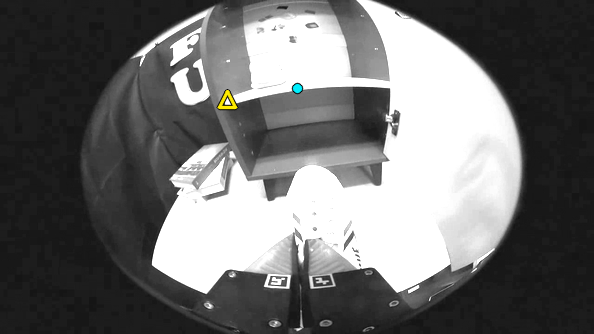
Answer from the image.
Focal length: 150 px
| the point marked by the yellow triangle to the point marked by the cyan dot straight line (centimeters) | 12.9 |
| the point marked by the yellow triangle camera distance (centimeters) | 22.2 |
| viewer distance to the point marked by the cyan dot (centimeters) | 21.0 |
